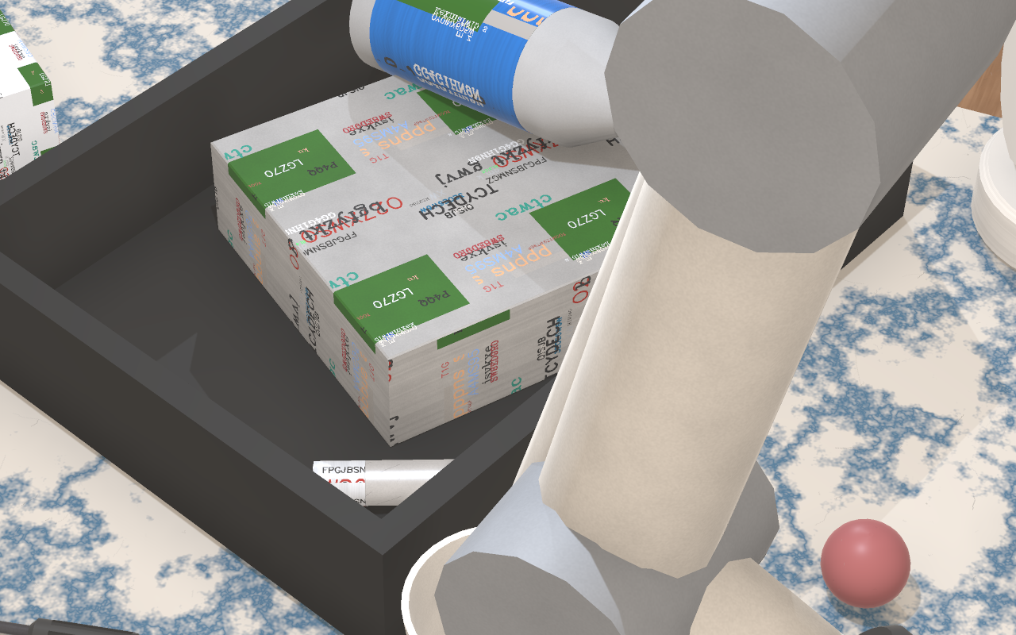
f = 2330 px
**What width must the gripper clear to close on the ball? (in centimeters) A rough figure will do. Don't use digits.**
Four centimetres.

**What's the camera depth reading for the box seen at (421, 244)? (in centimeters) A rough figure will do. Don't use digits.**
One hundred twelve centimetres.

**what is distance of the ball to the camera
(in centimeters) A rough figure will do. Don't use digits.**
One hundred two centimetres.

